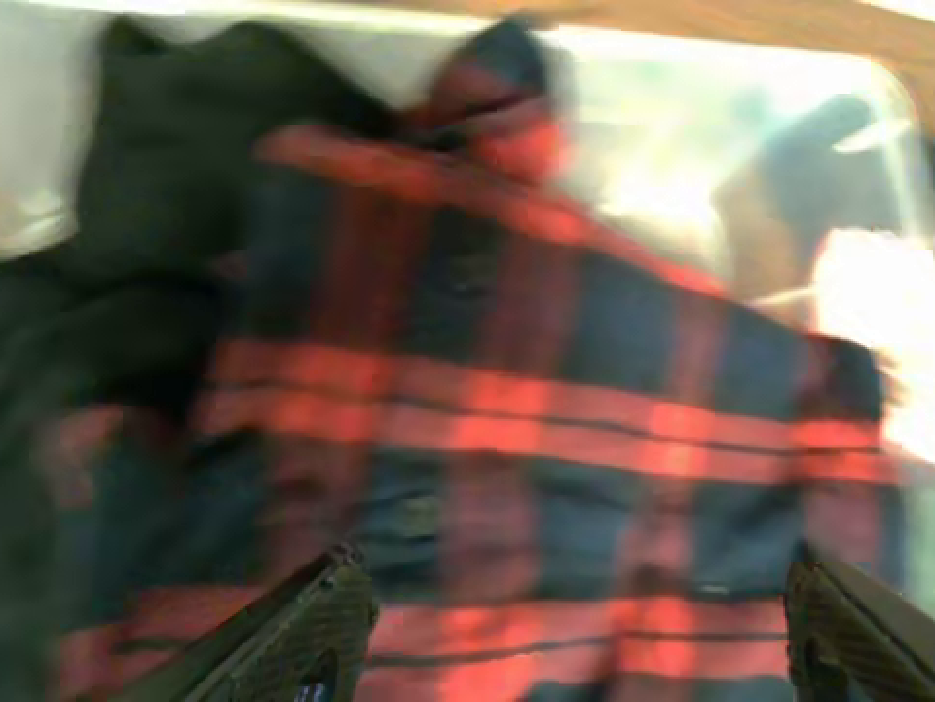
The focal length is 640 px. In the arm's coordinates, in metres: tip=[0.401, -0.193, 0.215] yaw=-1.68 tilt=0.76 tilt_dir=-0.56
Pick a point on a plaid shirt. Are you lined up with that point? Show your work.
Plaid shirt: at (519, 390)
Where the gripper would land if lowered vertically: (426, 532)
Error right in the image ~ 0.026 m
Error up in the image ~ 0.043 m
Image right, in the arm's axes = (cos(yaw), sin(yaw)) = (cos(-1.68), sin(-1.68)) = (-0.109, -0.994)
Image up, in the arm's axes = (-sin(yaw), cos(yaw)) = (0.994, -0.109)
Move = error right * image right + error up * image up = 0.026 * (-0.109, -0.994) + 0.043 * (0.994, -0.109) = (0.040, -0.031) m
Goal = tip + move = (0.401, -0.193) + (0.040, -0.031) = (0.441, -0.224) m
Length of the move = sqrt(0.040**2 + (-0.031)**2) = 0.051 m
Lined up (within 0.02 m)? 0.051 >= 0.02, so no
